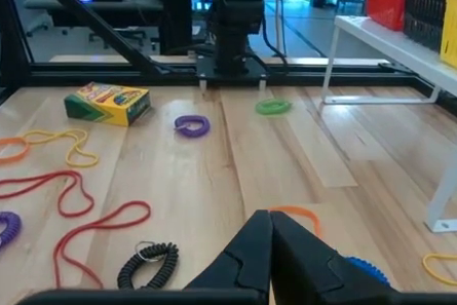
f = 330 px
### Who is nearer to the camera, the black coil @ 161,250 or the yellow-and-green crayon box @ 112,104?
The closer one is the black coil.

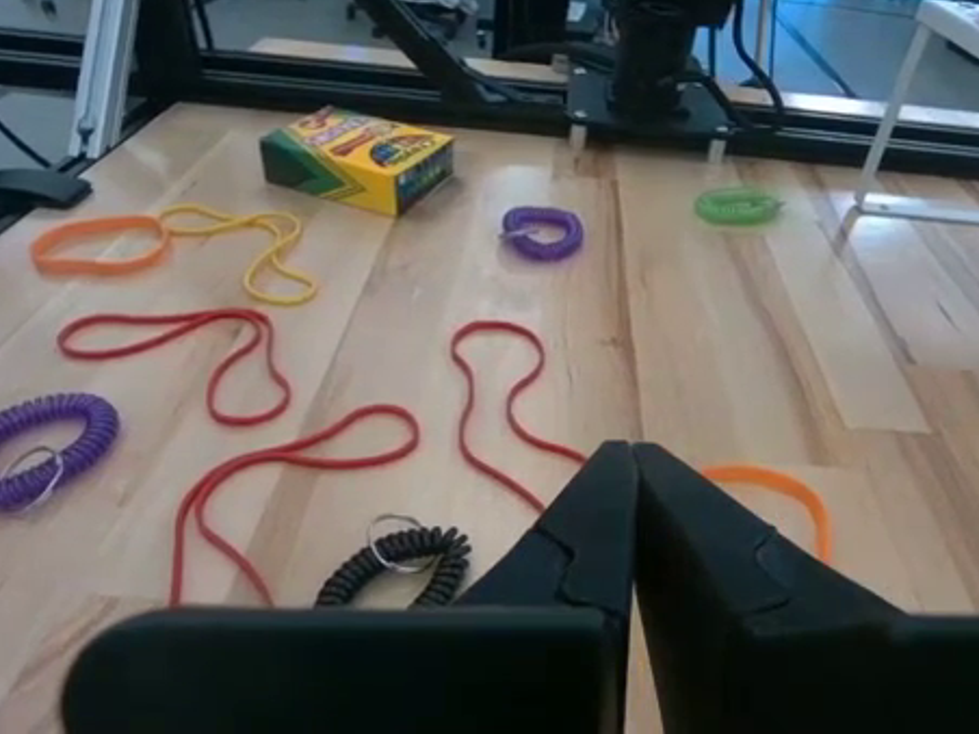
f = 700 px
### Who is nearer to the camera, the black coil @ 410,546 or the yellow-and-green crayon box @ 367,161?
The closer one is the black coil.

